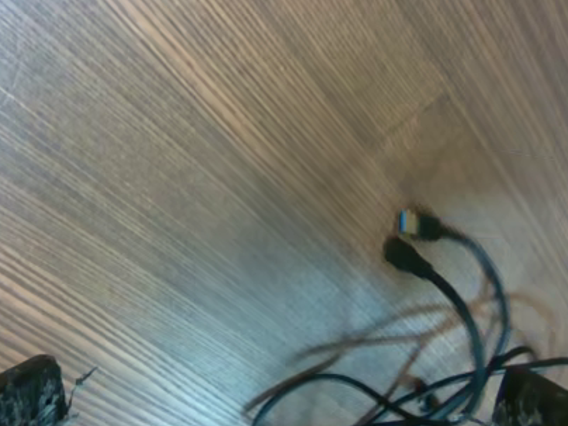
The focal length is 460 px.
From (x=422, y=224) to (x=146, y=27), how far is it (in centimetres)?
18.7

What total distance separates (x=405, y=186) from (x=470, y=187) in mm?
43

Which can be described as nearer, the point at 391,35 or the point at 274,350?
the point at 391,35

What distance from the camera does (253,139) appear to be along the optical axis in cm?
23.1

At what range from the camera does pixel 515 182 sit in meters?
0.279

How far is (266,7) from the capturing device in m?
0.204

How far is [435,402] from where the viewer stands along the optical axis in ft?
1.198

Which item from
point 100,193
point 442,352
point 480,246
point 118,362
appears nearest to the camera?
point 100,193

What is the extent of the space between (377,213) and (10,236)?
196mm

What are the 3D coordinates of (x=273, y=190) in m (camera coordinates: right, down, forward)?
(-0.006, -0.012, 0.246)

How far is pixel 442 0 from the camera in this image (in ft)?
0.721

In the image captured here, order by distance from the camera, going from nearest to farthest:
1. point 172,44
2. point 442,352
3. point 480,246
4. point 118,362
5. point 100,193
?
point 172,44, point 100,193, point 118,362, point 480,246, point 442,352

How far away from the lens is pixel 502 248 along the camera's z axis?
0.303 meters

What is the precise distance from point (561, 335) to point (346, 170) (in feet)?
0.823

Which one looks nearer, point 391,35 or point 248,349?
point 391,35

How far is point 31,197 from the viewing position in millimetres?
220

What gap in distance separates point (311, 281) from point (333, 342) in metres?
0.056

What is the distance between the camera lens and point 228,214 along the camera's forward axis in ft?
0.811

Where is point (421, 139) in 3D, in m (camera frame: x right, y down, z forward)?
(0.076, -0.040, 0.252)

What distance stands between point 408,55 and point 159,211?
0.489ft

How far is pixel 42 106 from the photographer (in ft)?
0.666

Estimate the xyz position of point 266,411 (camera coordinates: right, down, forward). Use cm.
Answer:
(-1.3, 14.3, 32.6)

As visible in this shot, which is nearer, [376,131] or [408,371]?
[376,131]
